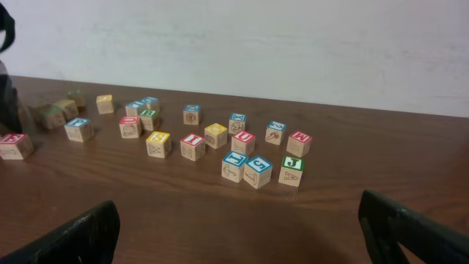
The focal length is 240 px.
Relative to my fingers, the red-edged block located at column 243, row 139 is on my right.
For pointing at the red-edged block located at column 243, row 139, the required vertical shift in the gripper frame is down.
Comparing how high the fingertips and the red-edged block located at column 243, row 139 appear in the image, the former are lower.
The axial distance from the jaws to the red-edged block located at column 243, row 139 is 28.0 cm.
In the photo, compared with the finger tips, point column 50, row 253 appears lower.
